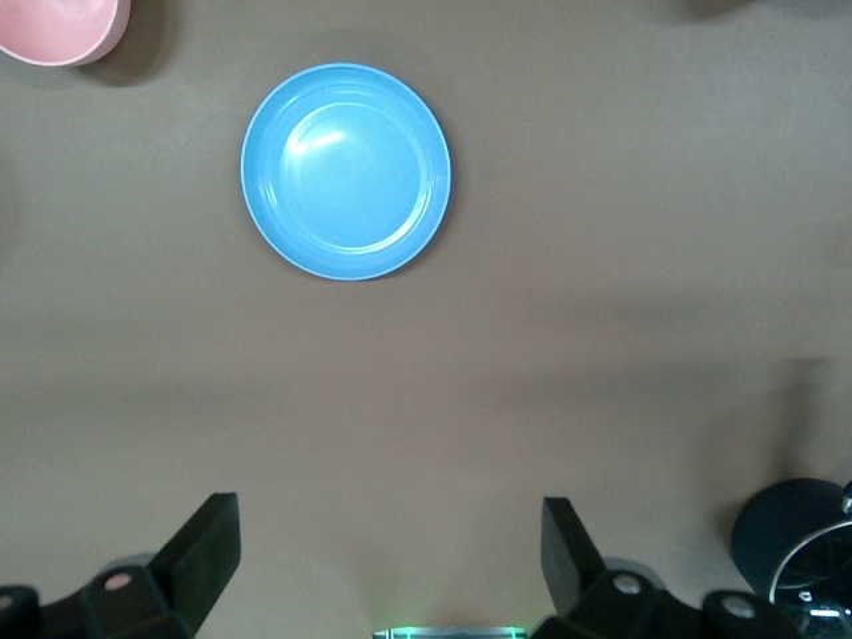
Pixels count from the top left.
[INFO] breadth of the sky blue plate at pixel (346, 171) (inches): 7.9
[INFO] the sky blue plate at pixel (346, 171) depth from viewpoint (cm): 49.9
